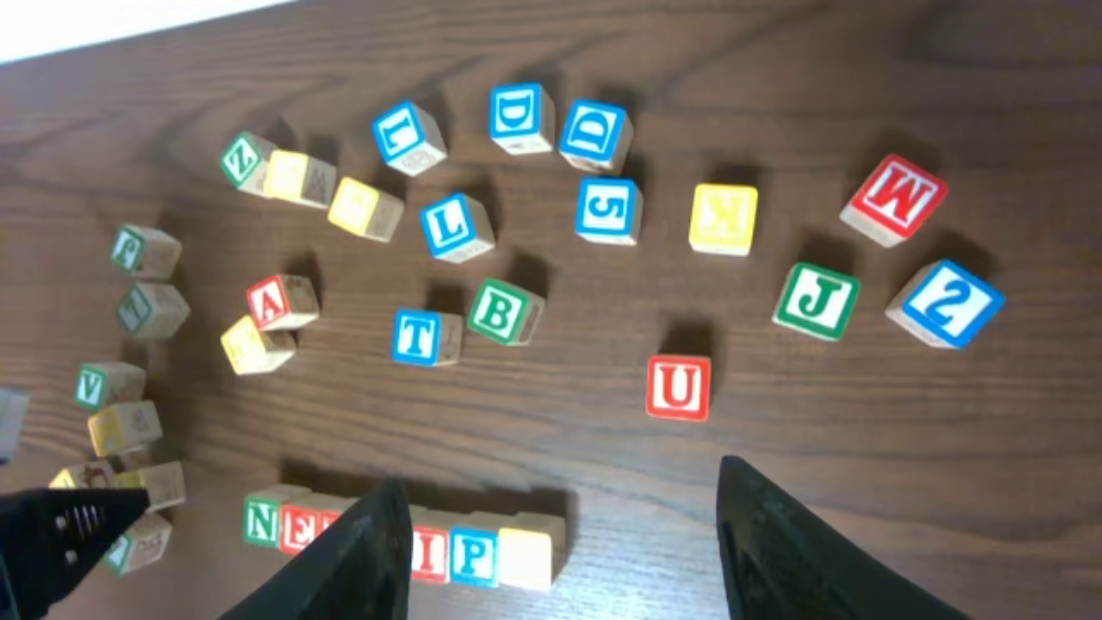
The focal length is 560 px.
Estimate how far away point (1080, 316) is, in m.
0.255
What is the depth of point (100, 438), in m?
0.408
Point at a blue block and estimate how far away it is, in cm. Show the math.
Pixel: (476, 553)
Edge pixels: (475, 529), (475, 586)
Apparent span = 586 - 529 = 57 px
Physical span ≈ 3.1 cm
Depth = focal length · physical span / apparent span = 560 · 3.1 / 57 = 30.5 cm
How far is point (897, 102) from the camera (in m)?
0.283
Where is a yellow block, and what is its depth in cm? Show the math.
Pixel: (725, 204)
Edge pixels: (720, 252), (726, 185)
Apparent span = √((726 - 720)² + (252 - 185)²) = 67 px
Physical span ≈ 3.3 cm
Depth = focal length · physical span / apparent span = 560 · 3.3 / 67 = 27.6 cm
